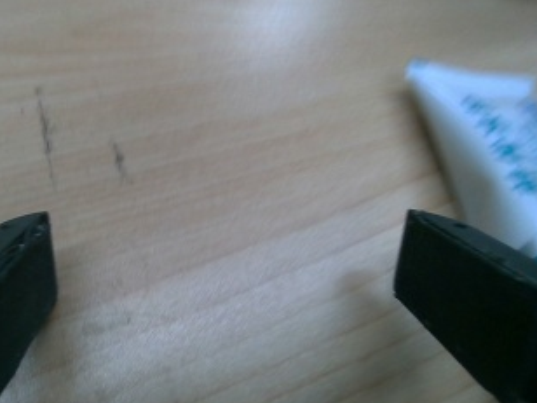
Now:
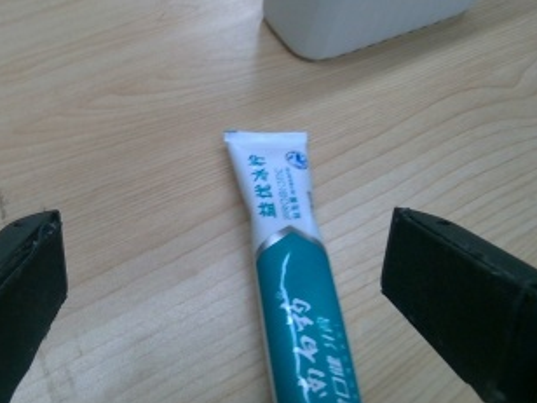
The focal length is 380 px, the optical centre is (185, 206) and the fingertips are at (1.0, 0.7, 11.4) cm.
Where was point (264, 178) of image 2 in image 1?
[503, 132]
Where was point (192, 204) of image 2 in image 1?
[356, 167]
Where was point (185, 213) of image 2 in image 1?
[346, 179]
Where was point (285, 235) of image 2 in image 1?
out of view
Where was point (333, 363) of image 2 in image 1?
out of view
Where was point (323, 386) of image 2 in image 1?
out of view
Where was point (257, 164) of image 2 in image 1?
[481, 111]
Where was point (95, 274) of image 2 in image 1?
[199, 258]
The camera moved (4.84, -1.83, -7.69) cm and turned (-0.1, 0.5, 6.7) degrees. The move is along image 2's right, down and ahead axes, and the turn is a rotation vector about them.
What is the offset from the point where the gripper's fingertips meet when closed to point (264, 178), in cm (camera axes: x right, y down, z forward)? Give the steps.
Match in image 1: (503, 132)
Lens distortion: small
Without the rotation = (503, 132) rotated by (0.1, -0.5, -6.7) degrees = (487, 96)
Disparity in x = 487 − 264 = 223 px
Pixels from centre = 487 − 185 = 302 px
Depth = (focal length × move right − pixels from centre × move ahead) ÷ disparity = (380 × 4.84 − 302 × (-7.69)) ÷ 223 = (1839.2 − (-2322.38)) ÷ 223 = 4161.58 ÷ 223 = 18.7 cm
Right of the camera = (x − centre x) × depth ÷ focal length = (264 − 185) × 18.7 ÷ 380 = 3.9 cm
Down from the camera = (y − centre y) × depth ÷ focal length = (178 − 206) × 18.7 ÷ 380 = -1.4 cm
Offset = (right, down, depth) − fingertips = (3.9, -1.4, 18.7) − (1.0, 0.7, 11.4) = (2.9, -2.1, 7.3) cm
Between the fingers? no
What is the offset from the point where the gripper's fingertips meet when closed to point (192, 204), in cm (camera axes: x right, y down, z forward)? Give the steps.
Match in image 1: (356, 167)
Lens distortion: small
Without the rotation = (356, 167) rotated by (0.1, -0.5, -6.7) degrees = (346, 147)
Disparity in x = 346 − 192 = 154 px
Pixels from centre = 346 − 185 = 161 px
Depth = (focal length × move right − pixels from centre × move ahead) ÷ disparity = (380 × 4.84 − 161 × (-7.69)) ÷ 154 = (1839.2 − (-1238.09)) ÷ 154 = 3077.29 ÷ 154 = 20.0 cm
Right of the camera = (x − centre x) × depth ÷ focal length = (192 − 185) × 20.0 ÷ 380 = 0.4 cm
Down from the camera = (y − centre y) × depth ÷ focal length = (204 − 206) × 20.0 ÷ 380 = -0.1 cm
Offset = (right, down, depth) − fingertips = (0.4, -0.1, 20.0) − (1.0, 0.7, 11.4) = (-0.6, -0.8, 8.6) cm
Between the fingers? no
